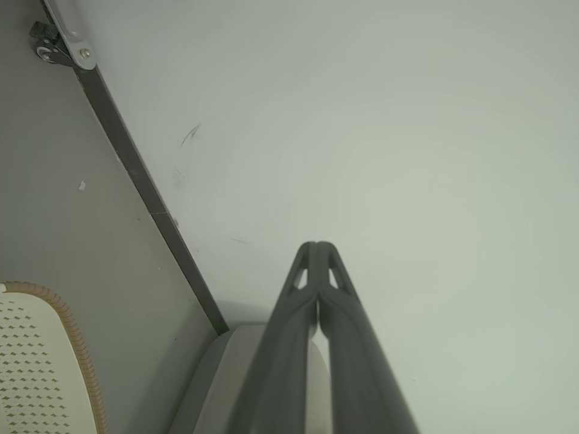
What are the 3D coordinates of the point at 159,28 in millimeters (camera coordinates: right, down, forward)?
(-212, -309, 488)

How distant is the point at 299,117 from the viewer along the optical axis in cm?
52.7

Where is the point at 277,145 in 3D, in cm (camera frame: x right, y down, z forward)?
(-2.1, -13.6, 56.4)

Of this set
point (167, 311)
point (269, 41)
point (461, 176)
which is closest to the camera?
point (269, 41)

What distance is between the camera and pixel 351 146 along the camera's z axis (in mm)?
536

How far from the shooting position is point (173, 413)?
2.326 ft

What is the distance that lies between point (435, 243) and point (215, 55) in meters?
0.564

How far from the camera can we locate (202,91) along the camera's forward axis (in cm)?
53.4

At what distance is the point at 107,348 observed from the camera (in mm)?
572

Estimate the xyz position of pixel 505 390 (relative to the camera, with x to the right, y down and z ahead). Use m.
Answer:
(0.671, 0.544, 0.841)

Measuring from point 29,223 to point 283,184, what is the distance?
0.407 metres

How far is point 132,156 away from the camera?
63.1cm

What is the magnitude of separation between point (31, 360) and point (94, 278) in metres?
0.214

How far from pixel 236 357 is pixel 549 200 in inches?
30.06

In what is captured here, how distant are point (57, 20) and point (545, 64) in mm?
755

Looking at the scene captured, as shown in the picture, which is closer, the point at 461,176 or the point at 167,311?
the point at 461,176

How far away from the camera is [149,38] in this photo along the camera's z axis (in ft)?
1.640

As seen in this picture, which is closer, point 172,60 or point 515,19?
point 515,19

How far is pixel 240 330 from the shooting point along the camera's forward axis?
0.808 metres

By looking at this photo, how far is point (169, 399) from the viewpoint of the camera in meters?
0.711

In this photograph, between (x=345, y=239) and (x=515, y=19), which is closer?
(x=515, y=19)

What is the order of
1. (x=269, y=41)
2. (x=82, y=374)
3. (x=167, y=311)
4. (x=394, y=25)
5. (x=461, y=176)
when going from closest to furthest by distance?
(x=82, y=374) → (x=394, y=25) → (x=269, y=41) → (x=461, y=176) → (x=167, y=311)

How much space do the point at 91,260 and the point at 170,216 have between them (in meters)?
0.185
